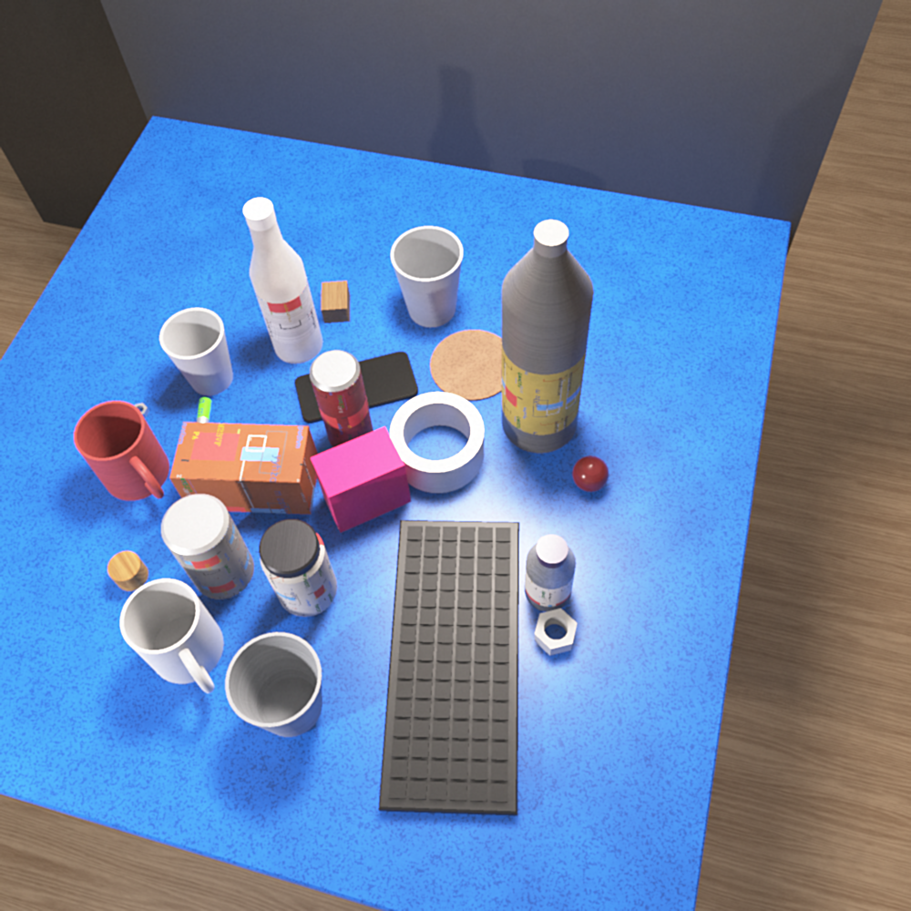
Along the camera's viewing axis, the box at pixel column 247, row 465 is 1021 millimetres out.
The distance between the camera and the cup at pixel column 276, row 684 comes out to 972 millimetres.
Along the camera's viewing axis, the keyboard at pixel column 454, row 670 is 961 millimetres out.
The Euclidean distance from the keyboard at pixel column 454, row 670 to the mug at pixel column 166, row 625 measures 307 millimetres.
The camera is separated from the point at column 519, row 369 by 973 millimetres.
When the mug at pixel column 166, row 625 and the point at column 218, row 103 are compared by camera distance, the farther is the point at column 218, row 103.
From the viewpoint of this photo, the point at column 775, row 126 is 1143 millimetres away.
